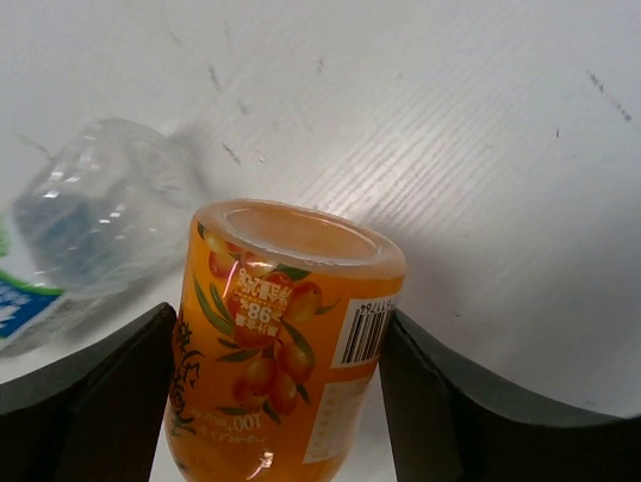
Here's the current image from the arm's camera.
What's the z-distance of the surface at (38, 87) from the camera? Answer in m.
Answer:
0.286 m
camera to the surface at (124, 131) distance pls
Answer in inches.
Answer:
8.5 in
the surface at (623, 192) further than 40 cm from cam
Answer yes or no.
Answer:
no
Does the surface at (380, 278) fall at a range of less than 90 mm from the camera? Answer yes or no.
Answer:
no
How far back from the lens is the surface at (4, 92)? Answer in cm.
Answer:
29.5 cm
